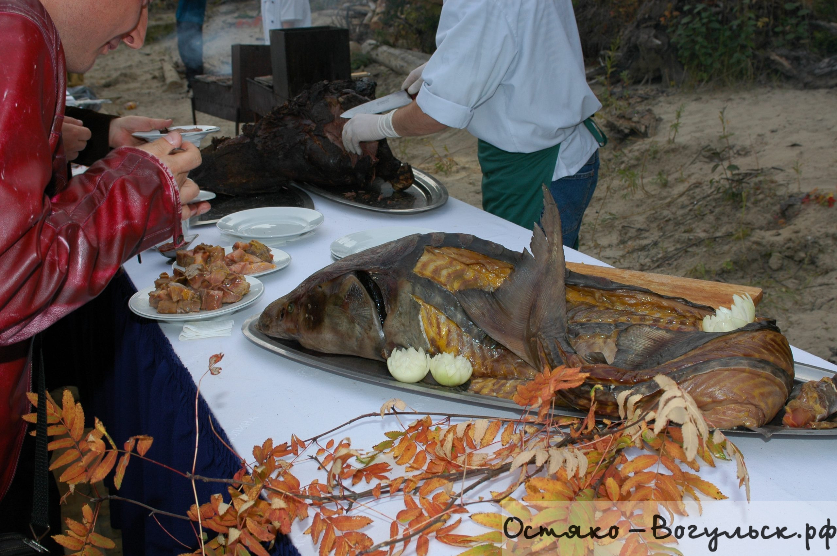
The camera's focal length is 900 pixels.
The nearer to the camera, of the surface at x=775, y=450 and the plate of diced meat at x=196, y=294, is the surface at x=775, y=450.
The straight-line distance between the roasted meat carcass at x=302, y=148 and the metal serving tray at x=389, y=198 is 1.0 ft.
As far as I can tell, the large carving knife is 8.2 ft from the camera.
Of the surface at x=1, y=378 and the metal serving tray at x=389, y=198, the shallower in depth is the surface at x=1, y=378.
The range from the camera to the roasted meat carcass is 8.4 ft.
Depth-wise, the blue trousers at x=575, y=198 exceeds the surface at x=470, y=263 by 2.6 ft.
